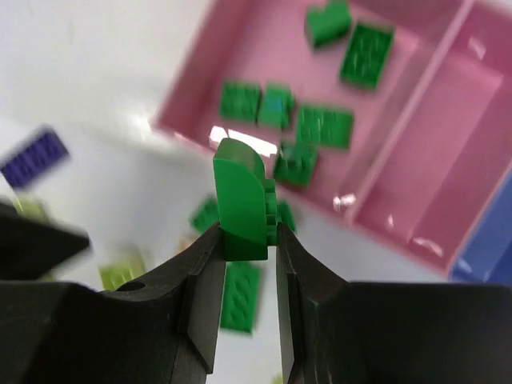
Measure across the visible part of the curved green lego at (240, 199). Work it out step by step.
True size ≈ 2.4 cm
Endpoints: (218, 202), (274, 195)
Size in the image = √((274 - 218)² + (202 - 195)²) = 56 px
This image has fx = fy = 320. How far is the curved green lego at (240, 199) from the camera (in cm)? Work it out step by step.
Depth = focal length · true size / size in the image = 320 · 2.4 / 56 = 13.7 cm
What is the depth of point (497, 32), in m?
0.211
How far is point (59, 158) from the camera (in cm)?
29.4
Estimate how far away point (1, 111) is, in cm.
30.2
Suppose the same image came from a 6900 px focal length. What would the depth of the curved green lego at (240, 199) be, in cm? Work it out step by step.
Depth = focal length · true size / size in the image = 6900 · 2.4 / 56 = 295.7 cm
